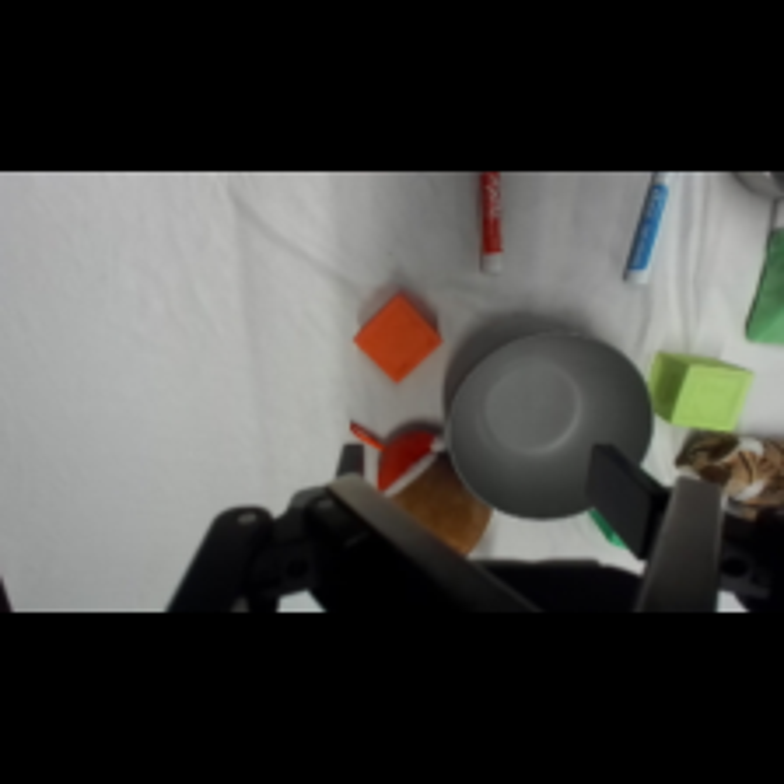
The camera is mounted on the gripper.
Along the camera's viewing axis, the red pen @ 491,211 is 36.5 cm out.
The width across the orange block works out to 5.8 cm.
The direct distance between the orange block @ 397,337 and the blue pen @ 642,250 works out to 23.1 cm.
